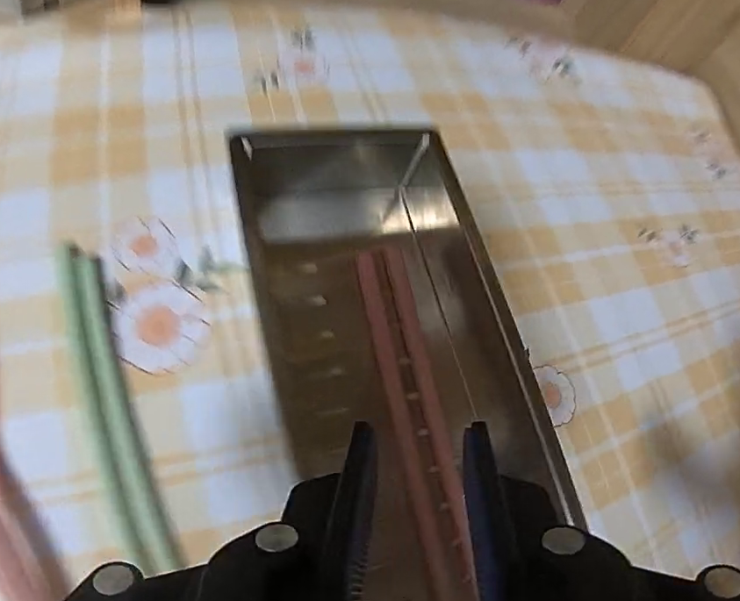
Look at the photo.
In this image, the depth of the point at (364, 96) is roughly 11.7in.
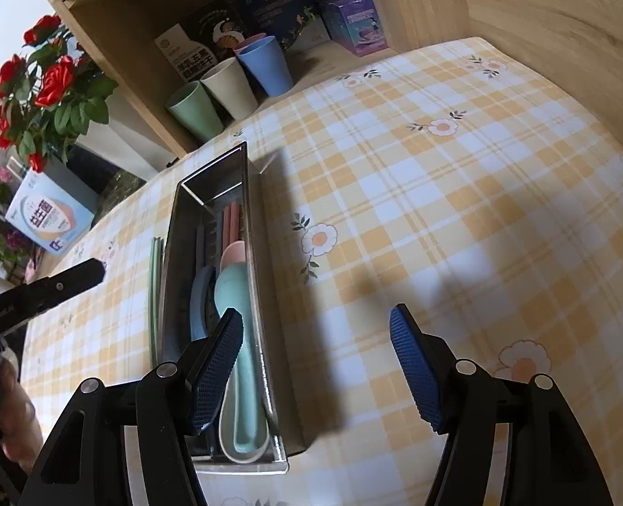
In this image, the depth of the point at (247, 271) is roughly 7.2in.
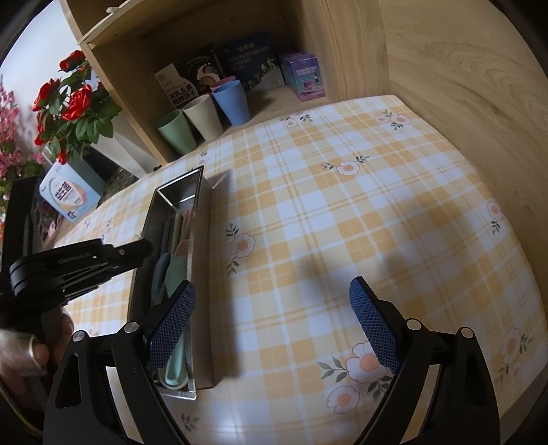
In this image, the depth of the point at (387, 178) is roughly 9.0in.
